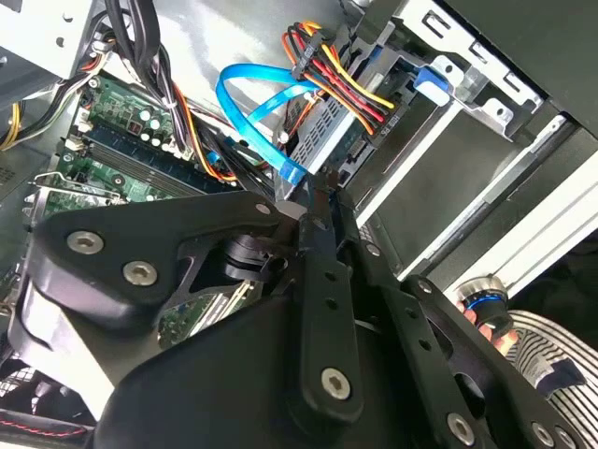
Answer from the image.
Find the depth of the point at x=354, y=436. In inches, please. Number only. 2.5
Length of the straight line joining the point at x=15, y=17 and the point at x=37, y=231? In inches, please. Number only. 4.7
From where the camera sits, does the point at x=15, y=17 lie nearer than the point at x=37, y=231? No
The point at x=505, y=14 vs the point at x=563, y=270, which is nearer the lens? point at x=505, y=14
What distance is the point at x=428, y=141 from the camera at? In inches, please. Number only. 7.3
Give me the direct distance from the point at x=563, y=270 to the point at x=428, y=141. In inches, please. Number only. 28.2
